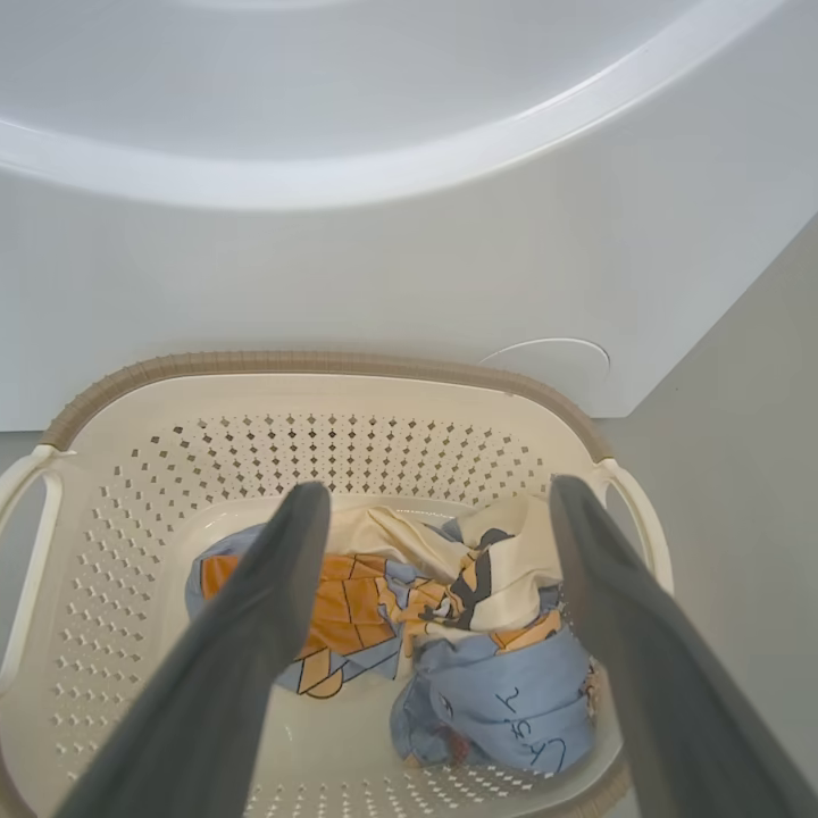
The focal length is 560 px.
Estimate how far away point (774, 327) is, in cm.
55.2
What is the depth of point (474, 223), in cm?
24.4
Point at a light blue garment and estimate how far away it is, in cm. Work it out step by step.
Pixel: (503, 700)
Endpoints: (487, 639), (493, 764)
Size in the image = √((493 - 487)² + (764 - 639)²) = 125 px
Physical size ≈ 5.5 cm
Depth = focal length × physical size / size in the image = 560 × 5.5 / 125 = 24.6 cm
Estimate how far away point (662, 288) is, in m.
0.308
